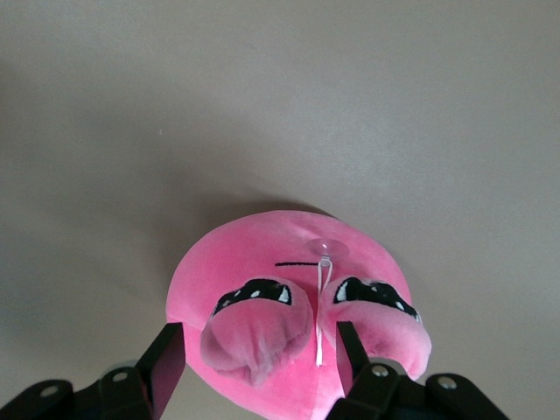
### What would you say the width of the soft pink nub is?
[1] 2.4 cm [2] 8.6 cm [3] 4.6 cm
[3] 4.6 cm

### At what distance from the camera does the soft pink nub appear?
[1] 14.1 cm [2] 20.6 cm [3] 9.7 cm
[1] 14.1 cm

